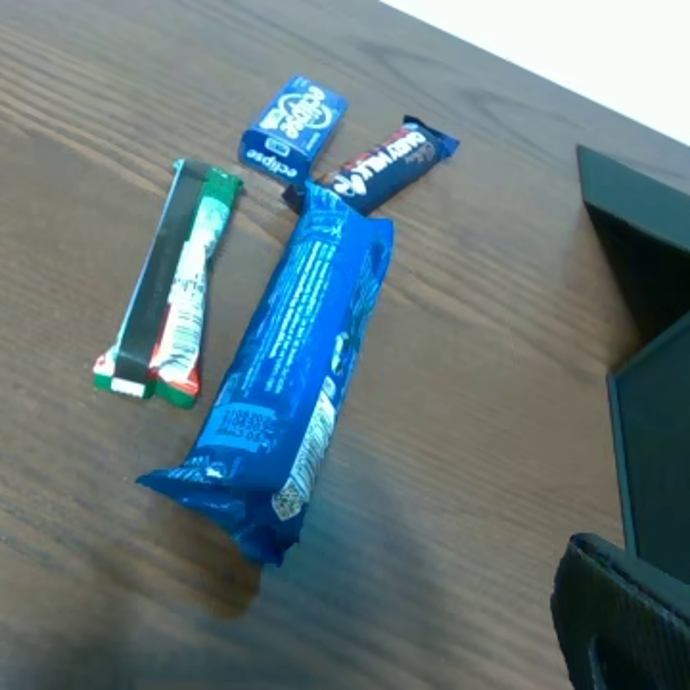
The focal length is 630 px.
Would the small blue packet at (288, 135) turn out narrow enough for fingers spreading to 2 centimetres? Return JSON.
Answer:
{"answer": false}
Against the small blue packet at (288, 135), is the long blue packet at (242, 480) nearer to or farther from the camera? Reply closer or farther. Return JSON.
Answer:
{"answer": "closer"}
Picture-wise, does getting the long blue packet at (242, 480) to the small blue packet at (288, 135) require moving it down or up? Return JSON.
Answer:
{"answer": "up"}
